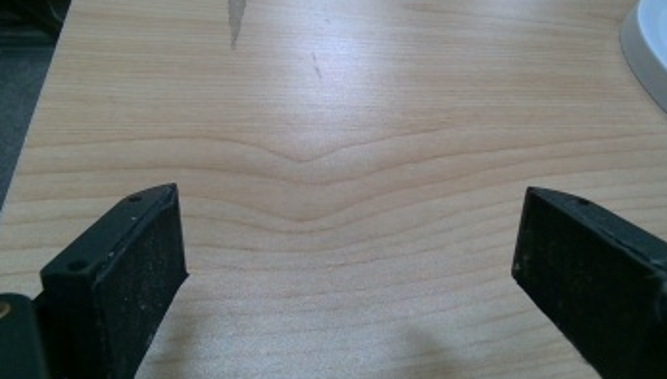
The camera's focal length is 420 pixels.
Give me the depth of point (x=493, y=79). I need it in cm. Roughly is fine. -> Its depth is about 20 cm.
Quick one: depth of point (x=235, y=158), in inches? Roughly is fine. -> The camera is 6 in from point (x=235, y=158).
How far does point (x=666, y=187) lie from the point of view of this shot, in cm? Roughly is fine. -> Roughly 17 cm from the viewpoint.
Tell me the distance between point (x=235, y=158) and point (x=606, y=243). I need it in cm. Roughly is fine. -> 11 cm
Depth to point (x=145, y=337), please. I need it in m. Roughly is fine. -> Its depth is about 0.08 m.
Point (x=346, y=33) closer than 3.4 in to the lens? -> nope
